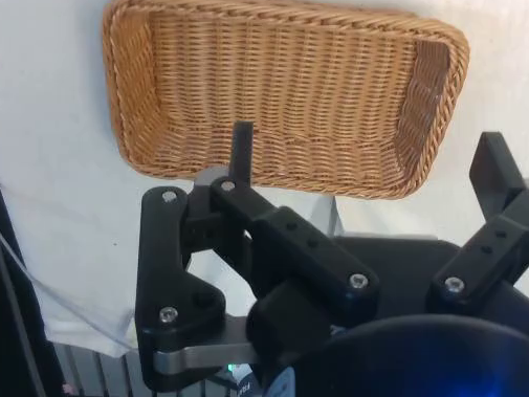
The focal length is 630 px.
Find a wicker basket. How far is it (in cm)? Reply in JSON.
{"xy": [348, 90], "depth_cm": 60.0}
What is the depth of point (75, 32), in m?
0.581
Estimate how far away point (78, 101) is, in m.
0.634
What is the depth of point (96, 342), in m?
0.936
